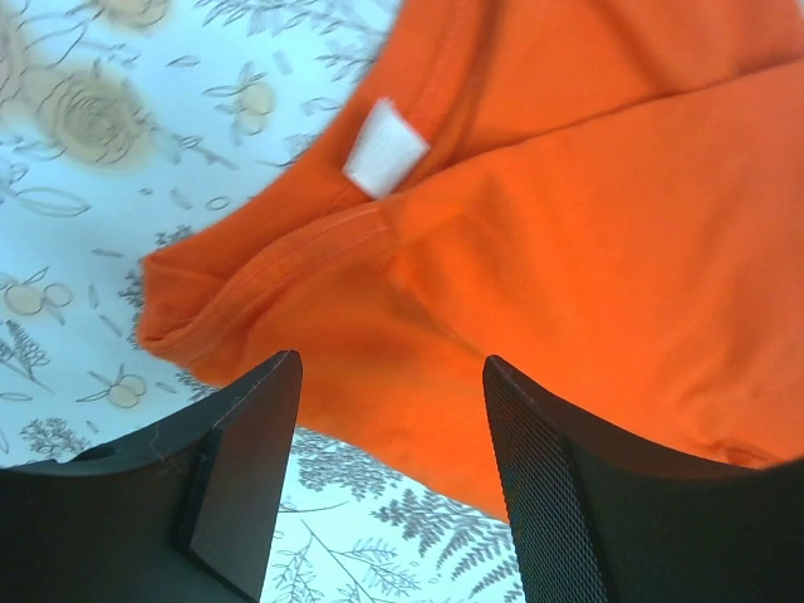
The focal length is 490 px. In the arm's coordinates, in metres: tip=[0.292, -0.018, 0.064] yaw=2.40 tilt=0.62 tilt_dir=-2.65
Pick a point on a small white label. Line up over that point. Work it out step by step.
Small white label: pixel (390, 147)
Where the gripper would land: (368, 329)
Gap right in the image ≈ 0.008 m
Gap up in the image ≈ 0.063 m
Image right, in the arm's axes = (cos(yaw), sin(yaw)) = (cos(2.40), sin(2.40)) = (-0.737, 0.675)
Image up, in the arm's axes = (-sin(yaw), cos(yaw)) = (-0.675, -0.737)
Move = gap right × image right + gap up × image up = 0.008 × (-0.737, 0.675) + 0.063 × (-0.675, -0.737) = (-0.048, -0.041) m
Goal = tip + move = (0.292, -0.018) + (-0.048, -0.041) = (0.244, -0.059) m
Distance to move = √((-0.048)² + (-0.041)²) = 0.063 m
Lined up before moving (within 0.02 m)? 0.063 ≥ 0.02, so no
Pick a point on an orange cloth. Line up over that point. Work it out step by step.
Orange cloth: pixel (596, 226)
Where the gripper would land: (368, 329)
Gap right in the image ≈ 0.089 m
Gap up in the image ≈ 0.034 m
Image right, in the arm's axes = (cos(yaw), sin(yaw)) = (cos(2.40), sin(2.40)) = (-0.737, 0.675)
Image up, in the arm's axes = (-sin(yaw), cos(yaw)) = (-0.675, -0.737)
Move = gap right × image right + gap up × image up = 0.089 × (-0.737, 0.675) + 0.034 × (-0.675, -0.737) = (-0.089, 0.035) m
Goal = tip + move = (0.292, -0.018) + (-0.089, 0.035) = (0.203, 0.017) m
Distance to move = √((-0.089)² + 0.035²) = 0.096 m
Lined up before moving (within 0.02 m)? 0.096 ≥ 0.02, so no
